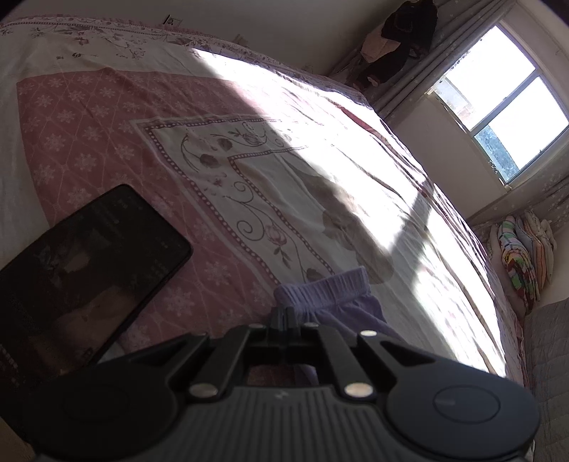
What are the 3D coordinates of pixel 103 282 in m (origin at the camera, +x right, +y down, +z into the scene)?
(-0.098, 0.018, 0.123)

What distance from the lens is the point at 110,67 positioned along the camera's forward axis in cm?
22.3

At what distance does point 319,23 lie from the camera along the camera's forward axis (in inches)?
54.91

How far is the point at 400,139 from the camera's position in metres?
2.226

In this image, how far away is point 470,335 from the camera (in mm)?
469

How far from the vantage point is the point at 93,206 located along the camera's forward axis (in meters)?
0.140

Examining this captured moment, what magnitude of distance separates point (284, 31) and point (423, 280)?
1.784m

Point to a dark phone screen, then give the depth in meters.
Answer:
(89, 256), 0.124 meters

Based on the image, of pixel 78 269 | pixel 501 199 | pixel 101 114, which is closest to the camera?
pixel 78 269

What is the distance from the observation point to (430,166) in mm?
2174

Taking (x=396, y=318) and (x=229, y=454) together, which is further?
(x=396, y=318)

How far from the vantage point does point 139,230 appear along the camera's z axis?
154mm

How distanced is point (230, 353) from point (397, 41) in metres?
2.531

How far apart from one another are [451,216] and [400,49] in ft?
5.486

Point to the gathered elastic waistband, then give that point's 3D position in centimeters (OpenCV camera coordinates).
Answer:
(327, 284), at (3.7, 2.7, 20.8)

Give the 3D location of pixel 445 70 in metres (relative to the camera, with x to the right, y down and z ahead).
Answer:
(1.473, -1.604, 1.621)

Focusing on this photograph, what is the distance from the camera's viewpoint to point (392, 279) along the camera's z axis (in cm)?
35.1

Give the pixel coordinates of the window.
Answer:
(498, 106)

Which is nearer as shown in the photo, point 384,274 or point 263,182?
point 263,182

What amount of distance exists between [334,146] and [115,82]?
42.6cm
